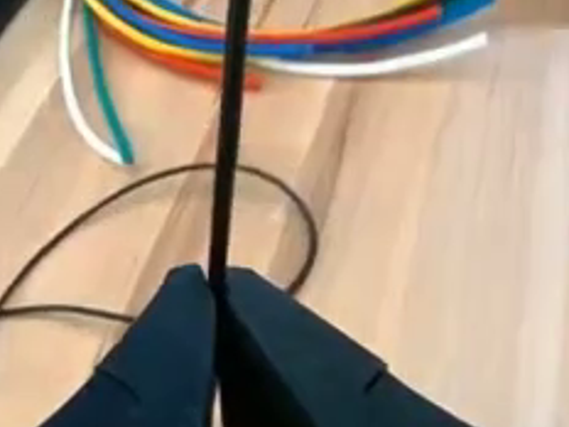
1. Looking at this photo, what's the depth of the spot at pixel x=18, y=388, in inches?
approximately 9 inches
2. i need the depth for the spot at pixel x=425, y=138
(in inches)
approximately 11 inches
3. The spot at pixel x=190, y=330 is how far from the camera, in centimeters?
approximately 8 centimeters
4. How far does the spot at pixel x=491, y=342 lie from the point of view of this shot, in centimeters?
approximately 23 centimeters
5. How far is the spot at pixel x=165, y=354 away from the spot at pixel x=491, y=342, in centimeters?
approximately 17 centimeters
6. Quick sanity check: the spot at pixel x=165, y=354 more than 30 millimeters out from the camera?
yes
